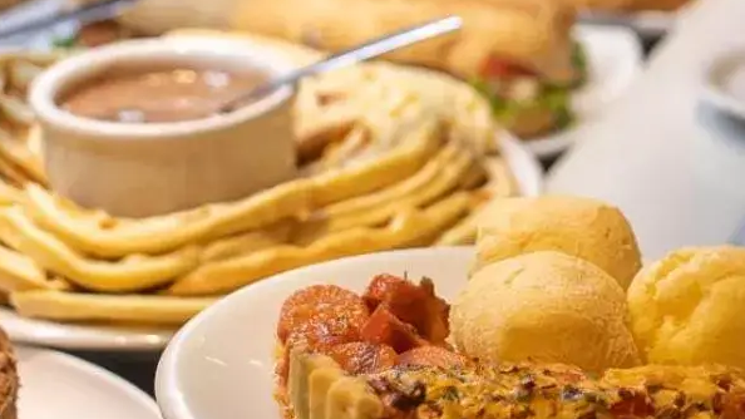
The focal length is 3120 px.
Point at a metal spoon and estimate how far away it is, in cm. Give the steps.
Pixel: (355, 53)
Edges: (212, 108), (463, 19)
Span in pixels = √((463 - 212)² + (108 - 19)²) = 266 px
True span ≈ 11.8 cm
Distance from the camera = focal length × true span / span in pixels = 3120 × 11.8 / 266 = 138.4 cm
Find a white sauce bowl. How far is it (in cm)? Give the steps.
Pixel: (164, 144)
Edges: (42, 137), (292, 127)
Span in pixels = √((292 - 42)² + (137 - 127)²) = 250 px
True span ≈ 10.6 cm
Distance from the camera = focal length × true span / span in pixels = 3120 × 10.6 / 250 = 132.3 cm
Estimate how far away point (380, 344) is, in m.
1.084
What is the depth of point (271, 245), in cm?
131.1
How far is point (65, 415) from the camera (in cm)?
124.3
